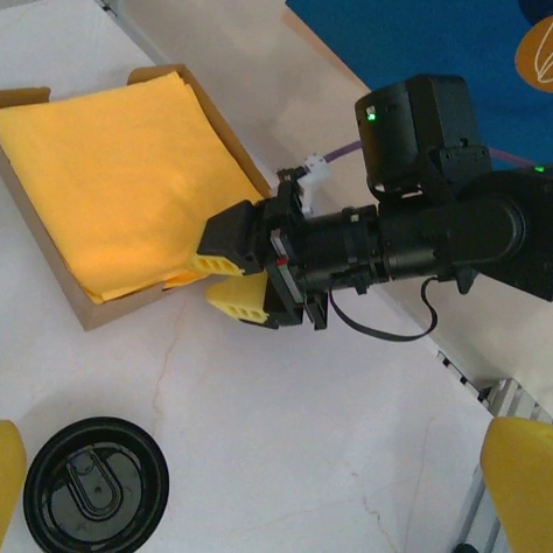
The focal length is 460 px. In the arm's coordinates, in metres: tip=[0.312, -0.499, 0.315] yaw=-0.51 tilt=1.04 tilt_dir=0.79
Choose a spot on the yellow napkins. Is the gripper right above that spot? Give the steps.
Yellow napkins: at (121, 168)
Going straight down, the gripper lands at: (90, 509)
Offset right in the picture ≈ -0.019 m (measured parallel to the ground, though from here the point appears right of the landing spot)
Offset up in the picture ≈ 0.274 m
Picture right, in the arm's axes = (cos(yaw), sin(yaw)) = (cos(-0.51), sin(-0.51)) = (0.873, -0.488)
Picture up, in the arm's axes = (-sin(yaw), cos(yaw)) = (0.488, 0.873)
Move = offset right × picture right + offset up × picture up = -0.019 × (0.873, -0.488) + 0.274 × (0.488, 0.873) = (0.117, 0.248) m
Goal = tip + move = (0.312, -0.499) + (0.117, 0.248) = (0.429, -0.251) m
Length of the move = √(0.117² + 0.248²) = 0.274 m
Lined up (within 0.02 m)? 0.274 ≥ 0.02, so no
